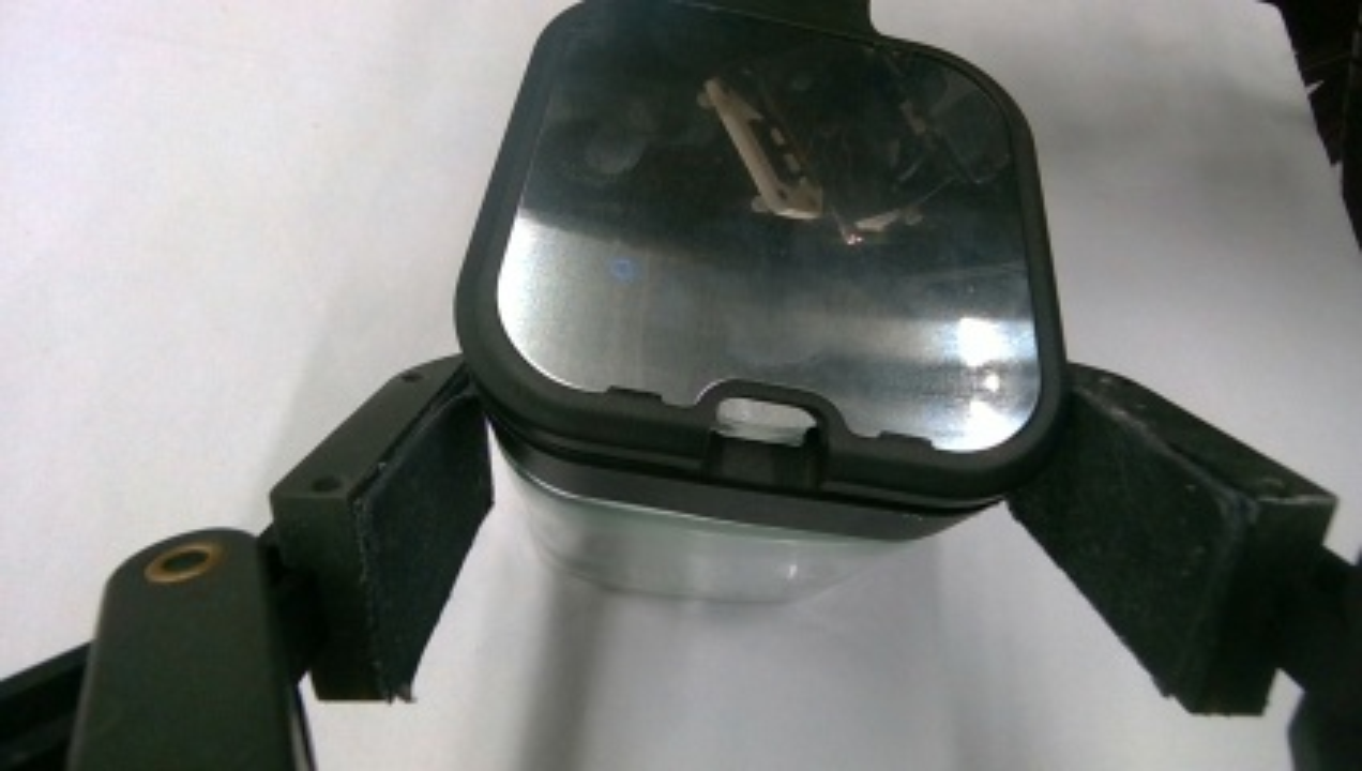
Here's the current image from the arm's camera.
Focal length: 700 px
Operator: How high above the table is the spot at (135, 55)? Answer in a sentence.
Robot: The spot at (135, 55) is 0.0 in above the table.
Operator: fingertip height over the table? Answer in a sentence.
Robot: The tool tip's height over the table is 2.0 in.
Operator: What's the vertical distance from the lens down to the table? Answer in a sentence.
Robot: The lens's height over the table is 6.1 in.
